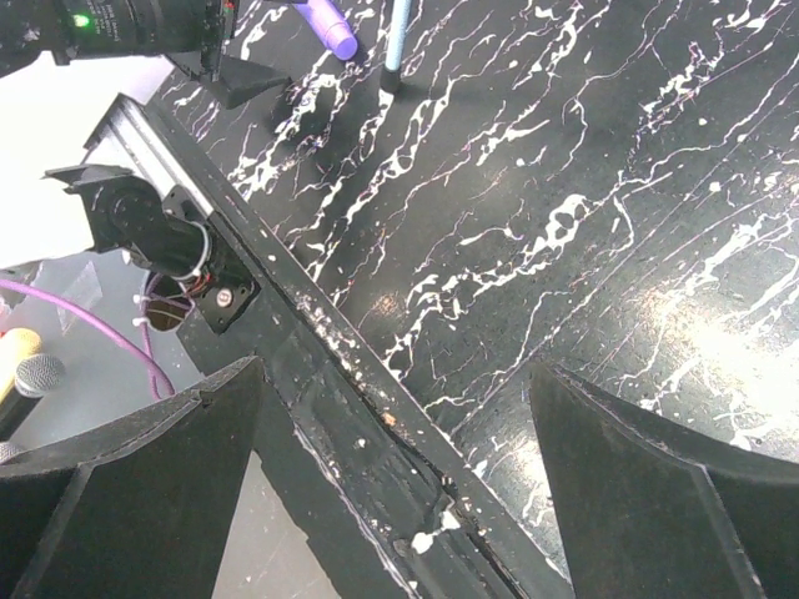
pointing line of jaws within 4 centimeters of the purple microphone
(yes/no)

No.

Does the TCP fall short of the purple microphone after 80 centimeters along its heading? (yes/no)

No.

